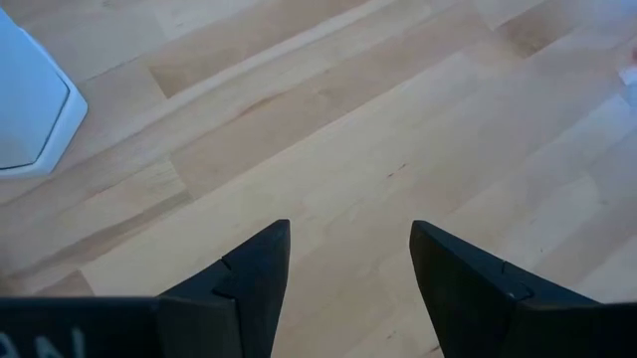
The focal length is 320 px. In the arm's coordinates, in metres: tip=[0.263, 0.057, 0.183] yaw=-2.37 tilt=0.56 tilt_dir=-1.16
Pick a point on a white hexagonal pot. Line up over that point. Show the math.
White hexagonal pot: pixel (25, 110)
Going straight down, the gripper lands at: (287, 238)
Gap right in the picture ~ -0.190 m
Gap up in the picture ~ 0.087 m
Picture right, in the arm's axes = (cos(yaw), sin(yaw)) = (cos(-2.37), sin(-2.37)) = (-0.717, -0.697)
Picture up, in the arm's axes = (-sin(yaw), cos(yaw)) = (0.697, -0.717)
Move = gap right * picture right + gap up * picture up = -0.190 * (-0.717, -0.697) + 0.087 * (0.697, -0.717) = (0.197, 0.070) m
New position = tip + move = (0.263, 0.057) + (0.197, 0.070) = (0.460, 0.127) m
Length of the move = sqrt(0.197**2 + 0.070**2) = 0.209 m
Lined up before moving (within 0.02 m)? 0.209 >= 0.02, so no
